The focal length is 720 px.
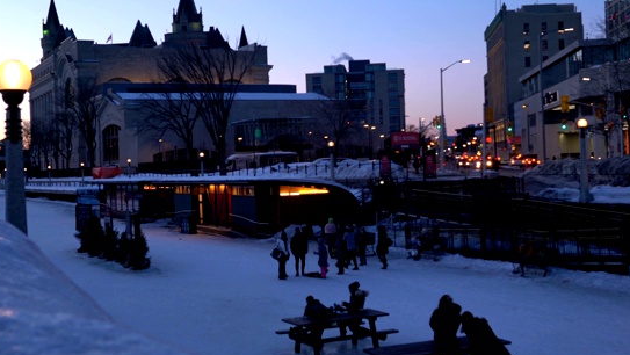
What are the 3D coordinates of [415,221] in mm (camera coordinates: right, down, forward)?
(4979, 2147, 35614)

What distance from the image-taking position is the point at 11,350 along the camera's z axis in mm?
3029

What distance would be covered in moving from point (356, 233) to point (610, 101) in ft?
147

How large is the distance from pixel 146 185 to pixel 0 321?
47190 millimetres

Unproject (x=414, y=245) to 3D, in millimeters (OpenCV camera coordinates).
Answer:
(3844, 2617, 27823)

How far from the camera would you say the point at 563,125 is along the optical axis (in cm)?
5455

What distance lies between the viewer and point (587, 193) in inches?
1213

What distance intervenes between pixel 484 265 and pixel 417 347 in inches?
564

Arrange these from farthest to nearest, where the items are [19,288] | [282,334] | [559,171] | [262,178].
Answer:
[559,171] > [262,178] > [282,334] > [19,288]

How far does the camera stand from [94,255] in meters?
29.3

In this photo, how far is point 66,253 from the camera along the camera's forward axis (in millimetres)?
31141

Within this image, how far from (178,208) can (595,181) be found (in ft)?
82.6

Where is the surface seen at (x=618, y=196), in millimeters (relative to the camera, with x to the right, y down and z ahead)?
(13559, 853, 32398)

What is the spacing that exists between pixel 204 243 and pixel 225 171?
23543 mm

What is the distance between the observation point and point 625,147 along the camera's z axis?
72.5 metres

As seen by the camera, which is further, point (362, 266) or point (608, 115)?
point (608, 115)

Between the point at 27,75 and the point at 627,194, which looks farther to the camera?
the point at 627,194

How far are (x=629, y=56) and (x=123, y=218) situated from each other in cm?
4577

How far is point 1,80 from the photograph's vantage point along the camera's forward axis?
9.31 meters

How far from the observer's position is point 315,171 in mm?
54732

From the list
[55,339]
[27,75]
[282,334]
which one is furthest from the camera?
[282,334]

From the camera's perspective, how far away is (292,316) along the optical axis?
52.9ft
